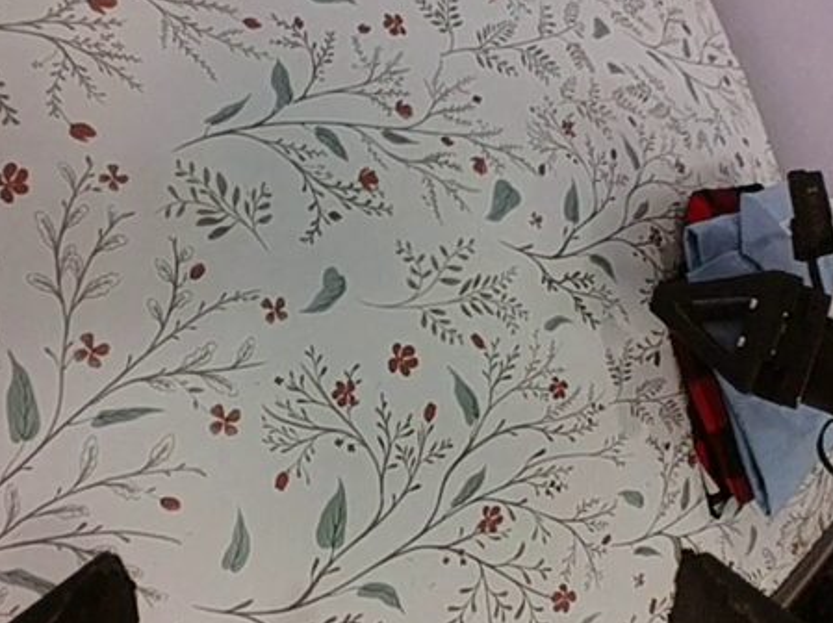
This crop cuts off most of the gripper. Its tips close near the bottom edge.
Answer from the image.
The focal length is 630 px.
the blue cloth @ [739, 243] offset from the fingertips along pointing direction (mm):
331
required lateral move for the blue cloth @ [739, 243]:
right
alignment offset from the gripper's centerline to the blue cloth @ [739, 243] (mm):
right: 247 / down: 72
